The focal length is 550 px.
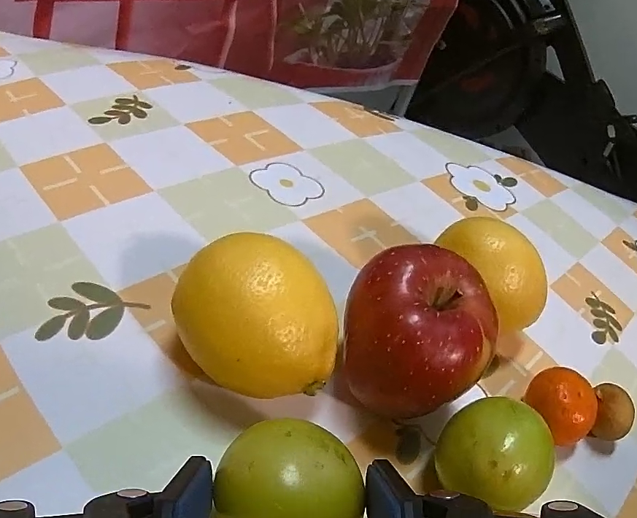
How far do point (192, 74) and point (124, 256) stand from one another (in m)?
0.214

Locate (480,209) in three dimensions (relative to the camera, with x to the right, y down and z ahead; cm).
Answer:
(11.1, -3.6, 36.4)

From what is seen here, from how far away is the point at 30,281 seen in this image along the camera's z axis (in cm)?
21.4

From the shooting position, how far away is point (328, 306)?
19.3 centimetres

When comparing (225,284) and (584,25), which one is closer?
(225,284)

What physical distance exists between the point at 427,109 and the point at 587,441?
1301mm

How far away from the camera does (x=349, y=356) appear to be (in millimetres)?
197

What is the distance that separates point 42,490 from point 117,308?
8.6 centimetres

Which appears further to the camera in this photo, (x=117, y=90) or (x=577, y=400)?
(x=117, y=90)

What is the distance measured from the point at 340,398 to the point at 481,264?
0.087 m

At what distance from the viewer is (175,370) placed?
204 mm

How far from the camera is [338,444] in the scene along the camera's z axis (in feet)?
0.480

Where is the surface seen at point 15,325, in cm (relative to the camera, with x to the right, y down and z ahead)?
(-12.2, 2.4, 19.6)

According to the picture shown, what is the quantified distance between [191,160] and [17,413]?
182 millimetres

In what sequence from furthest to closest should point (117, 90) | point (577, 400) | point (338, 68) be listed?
point (338, 68), point (117, 90), point (577, 400)

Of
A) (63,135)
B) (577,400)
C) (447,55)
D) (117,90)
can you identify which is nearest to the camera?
(577,400)

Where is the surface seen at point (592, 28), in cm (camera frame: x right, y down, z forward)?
(75.0, -65.9, 127.3)

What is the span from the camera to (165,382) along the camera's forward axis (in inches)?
7.84

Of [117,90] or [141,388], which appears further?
[117,90]

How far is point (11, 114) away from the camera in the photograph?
0.995 feet

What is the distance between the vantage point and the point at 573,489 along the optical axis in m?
0.215

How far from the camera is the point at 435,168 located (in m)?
0.387

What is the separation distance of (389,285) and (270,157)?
0.551ft
